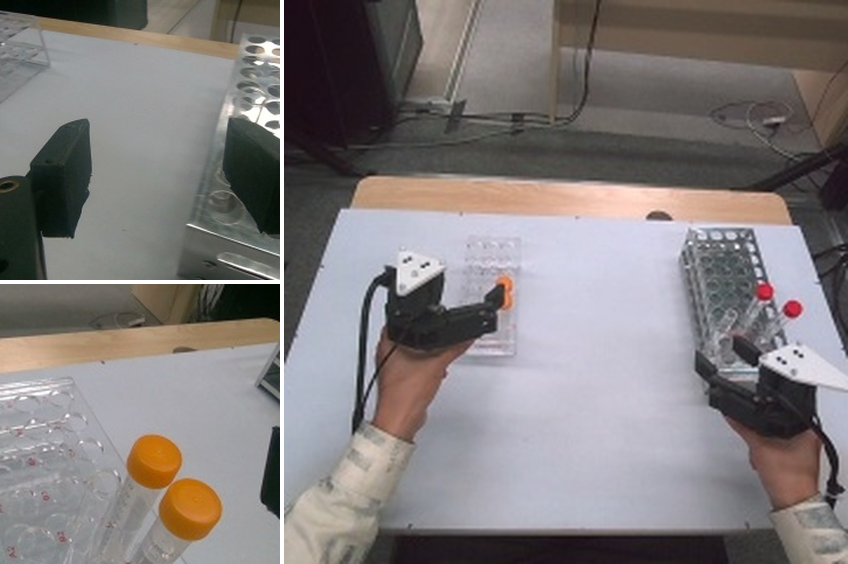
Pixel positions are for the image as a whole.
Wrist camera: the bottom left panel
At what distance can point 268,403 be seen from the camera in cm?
42.0

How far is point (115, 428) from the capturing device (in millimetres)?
325

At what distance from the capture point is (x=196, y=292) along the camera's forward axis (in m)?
1.818

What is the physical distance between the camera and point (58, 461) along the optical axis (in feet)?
0.629

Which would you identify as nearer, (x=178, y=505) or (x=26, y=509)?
(x=178, y=505)

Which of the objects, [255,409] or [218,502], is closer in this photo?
[218,502]

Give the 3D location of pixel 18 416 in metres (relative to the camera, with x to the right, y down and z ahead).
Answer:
(-0.076, -0.005, 0.208)

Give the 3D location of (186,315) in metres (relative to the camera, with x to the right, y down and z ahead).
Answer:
(0.237, -0.572, 1.905)

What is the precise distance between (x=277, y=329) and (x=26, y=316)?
58.69 inches

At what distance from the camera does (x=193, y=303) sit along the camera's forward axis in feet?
6.125

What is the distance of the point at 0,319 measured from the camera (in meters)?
1.719

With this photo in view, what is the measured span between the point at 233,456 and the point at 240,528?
0.258ft

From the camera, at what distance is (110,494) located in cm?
18.4

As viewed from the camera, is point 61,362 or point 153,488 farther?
point 61,362

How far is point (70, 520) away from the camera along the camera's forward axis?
16.7 cm

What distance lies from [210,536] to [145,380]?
7.56 inches

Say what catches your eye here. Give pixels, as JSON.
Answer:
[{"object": "clear plastic rack", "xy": [24, 445]}]

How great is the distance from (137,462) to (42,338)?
356 mm
